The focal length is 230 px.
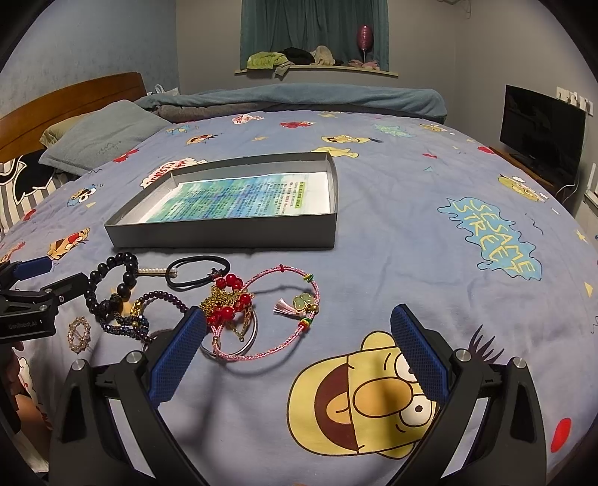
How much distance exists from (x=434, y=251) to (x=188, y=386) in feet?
0.788

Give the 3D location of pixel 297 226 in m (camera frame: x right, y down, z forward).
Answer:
(0.001, -0.016, 0.197)

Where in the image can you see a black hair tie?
[197, 270]

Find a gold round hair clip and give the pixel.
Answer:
[79,333]

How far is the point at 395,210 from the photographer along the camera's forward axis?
255 mm

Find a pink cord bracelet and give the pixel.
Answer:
(283, 318)

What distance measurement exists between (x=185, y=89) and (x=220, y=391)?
2.733 m

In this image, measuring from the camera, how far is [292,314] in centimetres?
15.4

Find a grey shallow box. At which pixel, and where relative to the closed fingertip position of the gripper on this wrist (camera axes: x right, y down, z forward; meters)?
[224,235], offset (-0.069, -0.045, 0.080)

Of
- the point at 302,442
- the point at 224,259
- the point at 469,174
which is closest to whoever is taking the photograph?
the point at 302,442

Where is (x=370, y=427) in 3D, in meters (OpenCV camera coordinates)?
(0.043, 0.106, 0.097)

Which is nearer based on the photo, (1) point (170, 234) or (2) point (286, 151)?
(1) point (170, 234)

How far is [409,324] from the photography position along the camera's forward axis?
3.47 inches

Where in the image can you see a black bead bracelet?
(97, 276)

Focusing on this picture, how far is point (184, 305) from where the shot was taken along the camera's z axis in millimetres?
167

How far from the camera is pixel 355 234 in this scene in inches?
8.80

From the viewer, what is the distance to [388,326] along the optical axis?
0.463 ft

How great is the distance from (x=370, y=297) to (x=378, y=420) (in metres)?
0.089

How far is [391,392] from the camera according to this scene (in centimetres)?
11.0

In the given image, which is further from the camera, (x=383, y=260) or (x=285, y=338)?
(x=383, y=260)

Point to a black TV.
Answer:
(541, 126)

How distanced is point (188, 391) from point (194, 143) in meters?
0.726

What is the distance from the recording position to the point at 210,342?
14.2 centimetres
